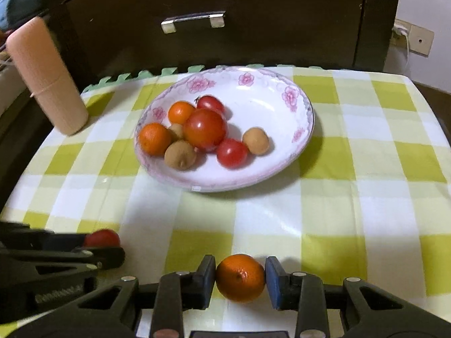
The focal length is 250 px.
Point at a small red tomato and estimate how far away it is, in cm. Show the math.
Location: (232, 153)
Opposite edges: (226, 167), (237, 140)
Size in the image = sqrt((237 - 226)**2 + (167 - 140)**2) = 29 px
True size ~ 2.7 cm
Distance = focal length * true size / size in the image = 250 * 2.7 / 29 = 23.3 cm
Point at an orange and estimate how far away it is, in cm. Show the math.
Location: (239, 275)
Opposite edges: (240, 254), (240, 302)
Size in the image = 302 - 254 = 48 px
True size ~ 2.8 cm
Distance = focal length * true size / size in the image = 250 * 2.8 / 48 = 14.6 cm
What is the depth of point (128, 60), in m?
0.347
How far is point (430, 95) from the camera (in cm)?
61.4
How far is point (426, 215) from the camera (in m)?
0.191
